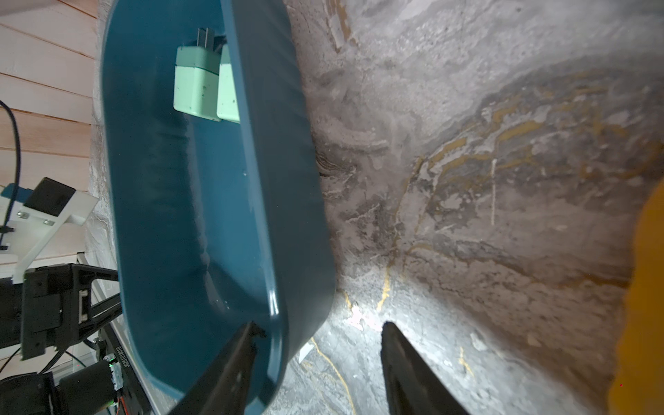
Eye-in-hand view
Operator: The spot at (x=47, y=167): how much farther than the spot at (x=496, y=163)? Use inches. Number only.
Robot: 12.8
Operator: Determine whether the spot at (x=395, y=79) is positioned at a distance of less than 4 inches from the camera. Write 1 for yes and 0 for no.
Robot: 0
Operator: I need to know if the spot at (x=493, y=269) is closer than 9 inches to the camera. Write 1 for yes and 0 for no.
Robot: 1
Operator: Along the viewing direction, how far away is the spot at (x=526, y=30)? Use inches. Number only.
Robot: 3.6
